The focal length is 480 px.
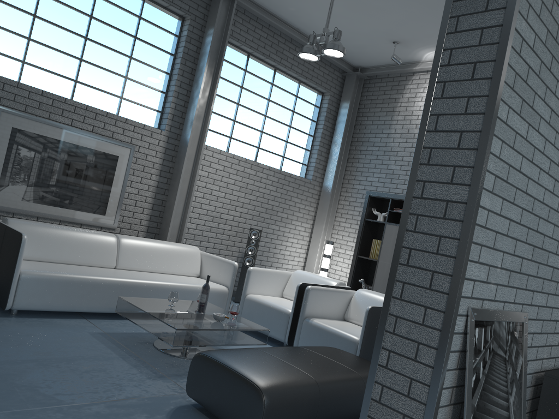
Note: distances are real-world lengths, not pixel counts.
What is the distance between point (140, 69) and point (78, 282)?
2.95 metres

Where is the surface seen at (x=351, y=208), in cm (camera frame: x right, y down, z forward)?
(118, -1, 791)

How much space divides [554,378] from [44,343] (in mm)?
3171

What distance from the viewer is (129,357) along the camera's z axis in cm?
345

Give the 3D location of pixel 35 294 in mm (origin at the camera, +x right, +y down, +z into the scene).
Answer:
(-1949, 679, 3871)

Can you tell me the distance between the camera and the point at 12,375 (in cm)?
272

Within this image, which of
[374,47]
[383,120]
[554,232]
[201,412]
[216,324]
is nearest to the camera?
[554,232]

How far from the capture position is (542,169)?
91.0 inches

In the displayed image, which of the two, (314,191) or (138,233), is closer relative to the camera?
(138,233)

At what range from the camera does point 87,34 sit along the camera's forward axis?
5421 millimetres

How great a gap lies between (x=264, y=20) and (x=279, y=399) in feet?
18.1

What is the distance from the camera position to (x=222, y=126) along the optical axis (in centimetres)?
685

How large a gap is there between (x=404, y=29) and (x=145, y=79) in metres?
3.39

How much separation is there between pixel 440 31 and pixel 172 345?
2547 mm

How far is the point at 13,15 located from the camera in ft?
16.1

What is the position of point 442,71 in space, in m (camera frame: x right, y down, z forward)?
(0.69, -0.59, 2.06)

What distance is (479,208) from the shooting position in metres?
1.89

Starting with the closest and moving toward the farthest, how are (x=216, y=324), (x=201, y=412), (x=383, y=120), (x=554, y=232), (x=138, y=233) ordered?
1. (x=554, y=232)
2. (x=201, y=412)
3. (x=216, y=324)
4. (x=138, y=233)
5. (x=383, y=120)

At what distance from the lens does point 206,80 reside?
610cm

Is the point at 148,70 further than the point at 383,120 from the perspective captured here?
No

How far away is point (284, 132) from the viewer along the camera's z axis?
303 inches

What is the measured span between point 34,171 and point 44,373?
9.30ft

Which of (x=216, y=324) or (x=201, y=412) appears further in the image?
(x=216, y=324)
